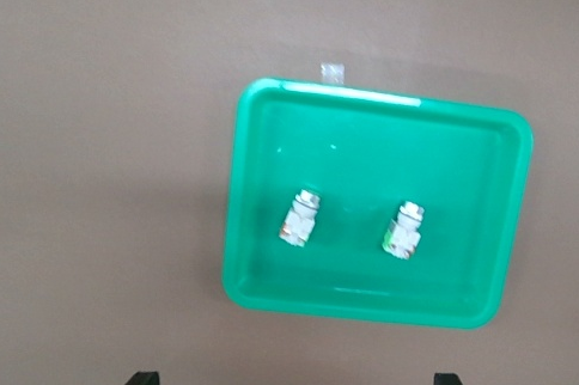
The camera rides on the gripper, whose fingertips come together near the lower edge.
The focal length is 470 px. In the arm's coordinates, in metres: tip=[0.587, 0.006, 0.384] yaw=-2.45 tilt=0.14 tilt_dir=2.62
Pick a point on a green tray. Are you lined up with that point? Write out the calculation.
Green tray: pixel (370, 150)
Going straight down, the gripper lands at: (302, 192)
Gap right in the picture ≈ 0.080 m
Gap up in the picture ≈ 0.043 m
Picture right, in the arm's axes = (cos(yaw), sin(yaw)) = (cos(-2.45), sin(-2.45)) = (-0.770, -0.638)
Picture up, in the arm's axes = (-sin(yaw), cos(yaw)) = (0.638, -0.770)
Move = gap right × picture right + gap up × picture up = 0.080 × (-0.770, -0.638) + 0.043 × (0.638, -0.770) = (-0.034, -0.084) m
New position = tip + move = (0.587, 0.006) + (-0.034, -0.084) = (0.553, -0.078) m
Distance to move = √((-0.034)² + (-0.084)²) = 0.091 m
Lined up (within 0.02 m)? 0.091 ≥ 0.02, so no
